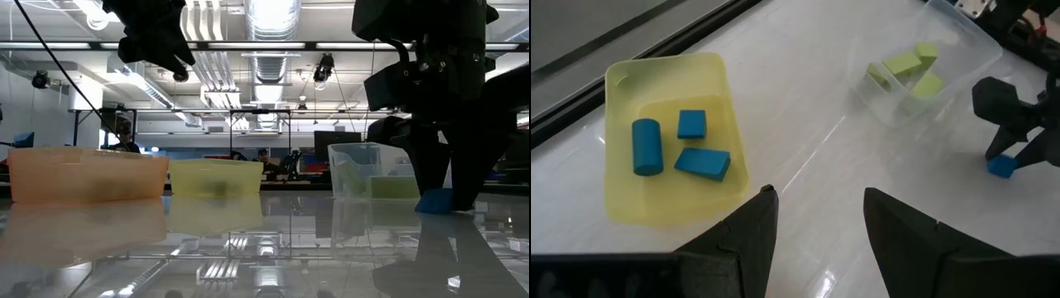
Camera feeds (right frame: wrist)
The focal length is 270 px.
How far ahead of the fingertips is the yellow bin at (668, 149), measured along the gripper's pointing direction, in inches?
~8.4 inches

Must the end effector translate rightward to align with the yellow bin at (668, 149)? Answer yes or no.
No

